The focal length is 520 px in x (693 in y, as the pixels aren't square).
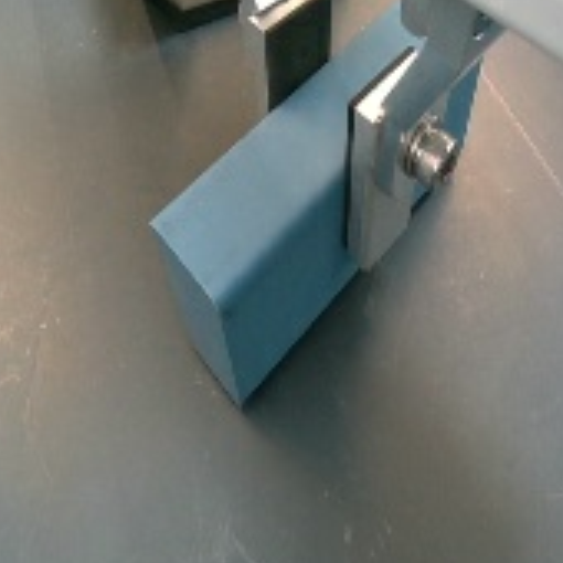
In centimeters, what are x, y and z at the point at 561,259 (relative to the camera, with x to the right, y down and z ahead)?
(9.0, -0.5, 16.1)

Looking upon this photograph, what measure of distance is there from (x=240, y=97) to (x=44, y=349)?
9.6 centimetres

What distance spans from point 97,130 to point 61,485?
0.098 metres

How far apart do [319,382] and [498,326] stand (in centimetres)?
5.6

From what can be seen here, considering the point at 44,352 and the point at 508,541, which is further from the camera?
the point at 44,352

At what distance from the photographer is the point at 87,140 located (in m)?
0.190

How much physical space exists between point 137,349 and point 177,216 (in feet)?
0.131

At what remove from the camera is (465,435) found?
139mm

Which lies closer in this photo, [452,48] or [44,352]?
[452,48]

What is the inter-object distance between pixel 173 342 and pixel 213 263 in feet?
0.128

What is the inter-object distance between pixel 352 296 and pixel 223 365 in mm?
44

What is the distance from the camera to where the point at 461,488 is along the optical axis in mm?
133

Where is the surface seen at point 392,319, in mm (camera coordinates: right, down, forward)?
(34, 9, 155)

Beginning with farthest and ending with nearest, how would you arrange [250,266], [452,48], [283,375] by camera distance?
[283,375] → [250,266] → [452,48]

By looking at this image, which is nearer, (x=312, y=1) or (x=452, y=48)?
(x=452, y=48)

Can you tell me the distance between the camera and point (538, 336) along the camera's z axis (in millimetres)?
150

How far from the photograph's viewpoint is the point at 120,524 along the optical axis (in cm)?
13.3

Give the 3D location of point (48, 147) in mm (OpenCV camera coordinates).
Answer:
(-84, -36, 190)

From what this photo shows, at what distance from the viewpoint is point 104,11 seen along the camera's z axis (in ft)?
0.726

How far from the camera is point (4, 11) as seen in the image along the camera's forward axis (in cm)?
22.4

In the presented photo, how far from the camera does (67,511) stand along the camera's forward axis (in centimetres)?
13.5

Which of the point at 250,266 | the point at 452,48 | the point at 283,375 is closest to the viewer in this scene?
the point at 452,48

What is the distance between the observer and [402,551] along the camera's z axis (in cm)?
12.7
